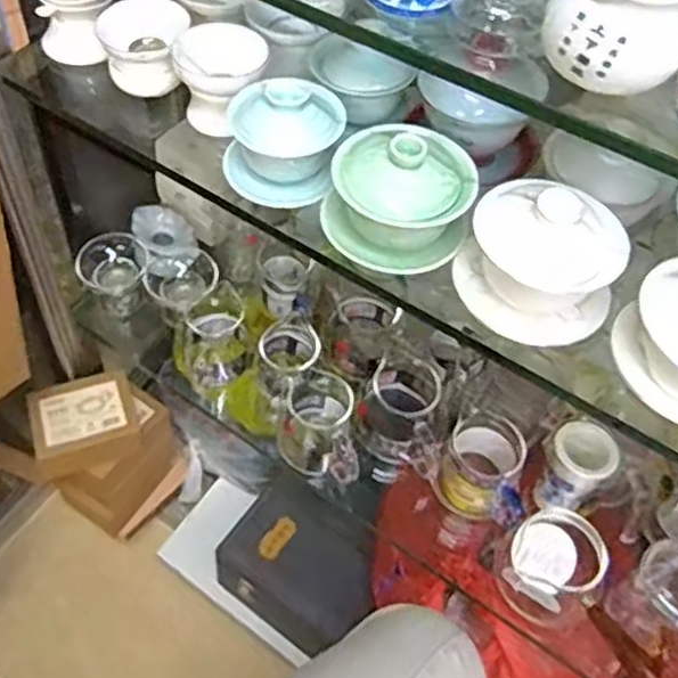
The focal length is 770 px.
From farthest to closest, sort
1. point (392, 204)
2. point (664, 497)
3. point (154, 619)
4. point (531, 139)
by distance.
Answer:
point (154, 619) > point (664, 497) > point (531, 139) > point (392, 204)

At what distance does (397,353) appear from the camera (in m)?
0.892

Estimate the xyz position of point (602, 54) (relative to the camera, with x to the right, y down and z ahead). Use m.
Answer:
(0.128, -0.140, 0.370)

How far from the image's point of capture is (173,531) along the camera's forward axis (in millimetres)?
1177

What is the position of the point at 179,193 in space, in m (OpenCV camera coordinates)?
(-0.212, -0.194, 0.995)

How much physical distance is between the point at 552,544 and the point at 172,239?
559mm

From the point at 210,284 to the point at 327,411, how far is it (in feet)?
0.650

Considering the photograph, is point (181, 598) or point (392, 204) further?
point (181, 598)

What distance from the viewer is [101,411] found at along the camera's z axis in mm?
1003

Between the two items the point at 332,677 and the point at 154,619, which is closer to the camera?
the point at 332,677

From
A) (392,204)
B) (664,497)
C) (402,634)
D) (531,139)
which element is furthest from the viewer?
(664,497)

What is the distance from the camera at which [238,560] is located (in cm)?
103.0

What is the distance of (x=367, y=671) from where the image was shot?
24.28 inches

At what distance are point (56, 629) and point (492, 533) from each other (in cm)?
64.1

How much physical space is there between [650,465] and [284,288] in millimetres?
436

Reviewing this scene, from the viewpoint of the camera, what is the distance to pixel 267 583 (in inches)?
40.28

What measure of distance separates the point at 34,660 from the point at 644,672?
0.801 metres

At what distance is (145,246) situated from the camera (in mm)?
938

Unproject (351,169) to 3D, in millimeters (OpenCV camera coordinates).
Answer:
(8, -115, 511)

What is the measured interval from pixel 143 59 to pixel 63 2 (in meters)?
0.104

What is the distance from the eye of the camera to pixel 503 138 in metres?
0.562

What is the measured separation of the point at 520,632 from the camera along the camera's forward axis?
0.818 m
